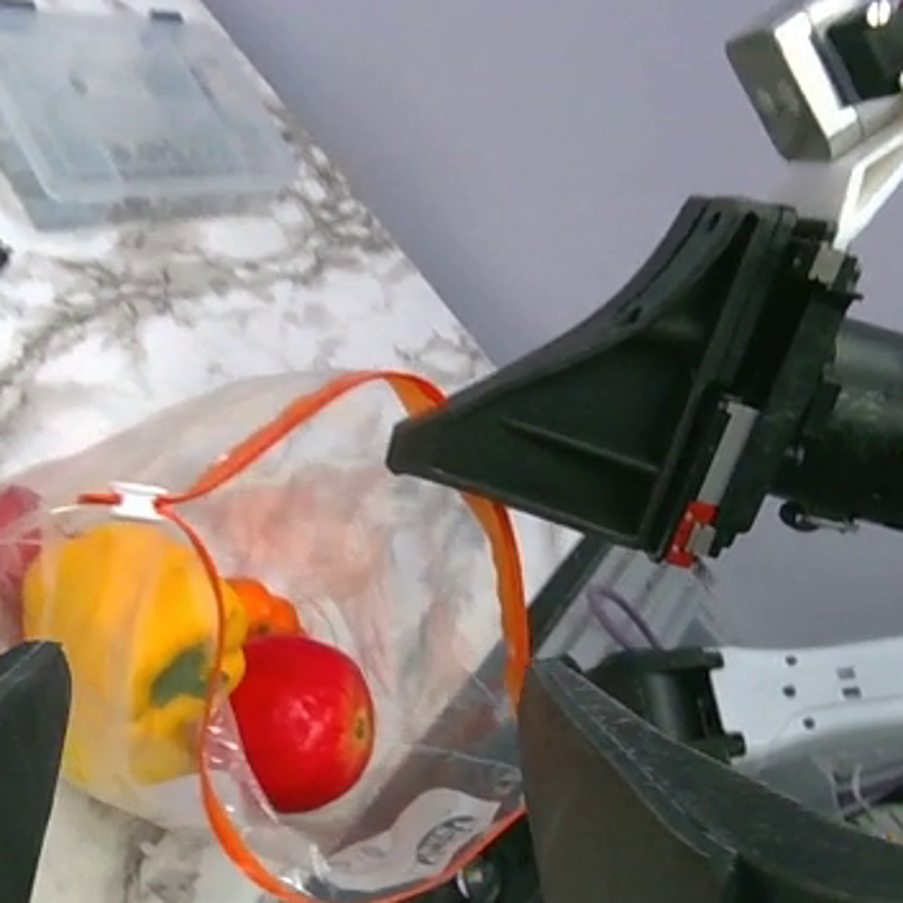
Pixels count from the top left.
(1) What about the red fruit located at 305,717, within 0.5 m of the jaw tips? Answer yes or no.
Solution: yes
